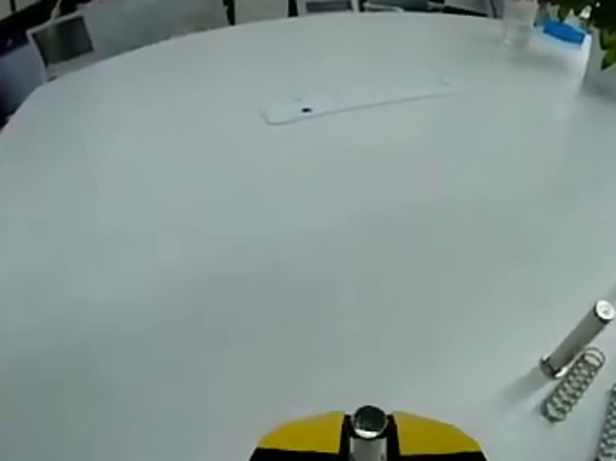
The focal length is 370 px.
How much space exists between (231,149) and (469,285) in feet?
0.807

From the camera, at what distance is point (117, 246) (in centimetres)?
25.6

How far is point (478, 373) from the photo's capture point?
168 mm

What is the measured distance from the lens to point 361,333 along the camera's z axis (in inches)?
7.65

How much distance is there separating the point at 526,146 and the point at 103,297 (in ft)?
1.366

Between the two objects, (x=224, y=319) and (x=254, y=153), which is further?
(x=254, y=153)

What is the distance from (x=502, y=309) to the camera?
19.6 cm

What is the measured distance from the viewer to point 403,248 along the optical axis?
239 millimetres

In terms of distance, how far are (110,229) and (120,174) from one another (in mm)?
84

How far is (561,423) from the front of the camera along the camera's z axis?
0.138 metres

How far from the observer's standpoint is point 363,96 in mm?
429

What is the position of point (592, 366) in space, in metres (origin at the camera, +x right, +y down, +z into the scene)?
(0.161, 0.079, 0.154)

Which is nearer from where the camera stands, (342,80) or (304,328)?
(304,328)

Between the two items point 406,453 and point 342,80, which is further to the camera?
point 342,80

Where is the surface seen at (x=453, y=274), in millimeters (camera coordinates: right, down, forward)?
(92, 28, 219)

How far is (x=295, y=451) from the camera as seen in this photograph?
0.267 ft

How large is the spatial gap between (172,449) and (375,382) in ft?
0.362

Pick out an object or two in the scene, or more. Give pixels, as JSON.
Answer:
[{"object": "short metal pin", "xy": [370, 444]}]
